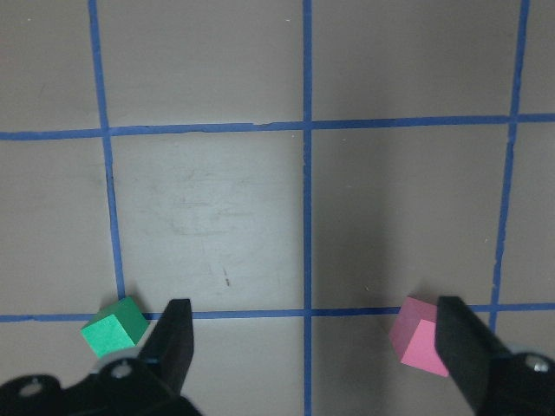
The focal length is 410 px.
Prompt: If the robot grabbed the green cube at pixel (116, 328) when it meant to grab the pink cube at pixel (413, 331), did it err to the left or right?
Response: left

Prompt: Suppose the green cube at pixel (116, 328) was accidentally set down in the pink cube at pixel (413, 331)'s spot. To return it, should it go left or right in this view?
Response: left

